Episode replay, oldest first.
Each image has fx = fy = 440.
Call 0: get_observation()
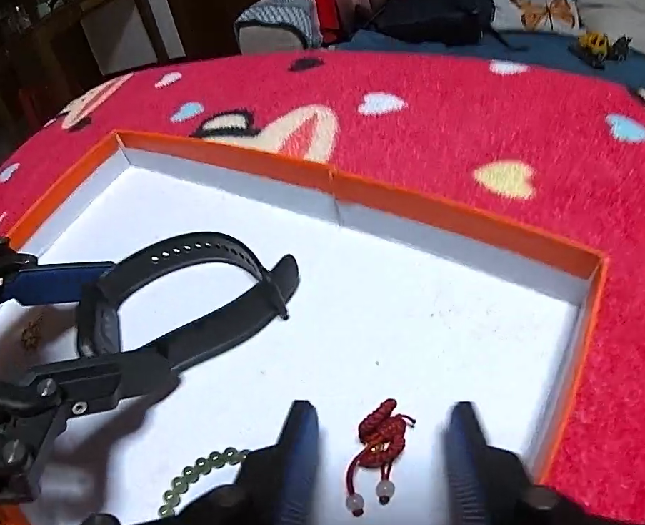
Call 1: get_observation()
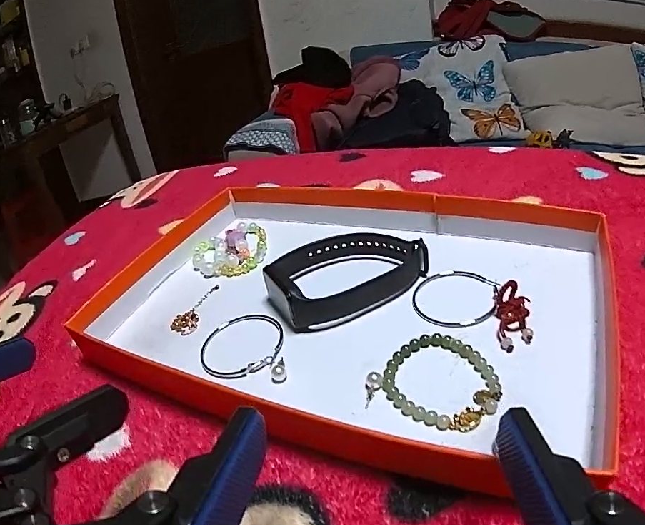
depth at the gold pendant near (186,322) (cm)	27.0
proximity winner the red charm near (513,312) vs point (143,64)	red charm near (513,312)
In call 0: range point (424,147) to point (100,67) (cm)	316.6
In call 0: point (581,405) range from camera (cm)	12.7
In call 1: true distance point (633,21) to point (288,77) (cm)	192.0
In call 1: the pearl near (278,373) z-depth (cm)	21.2
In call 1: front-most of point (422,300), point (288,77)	point (422,300)
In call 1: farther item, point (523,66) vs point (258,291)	point (523,66)
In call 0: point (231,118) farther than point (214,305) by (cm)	12.6
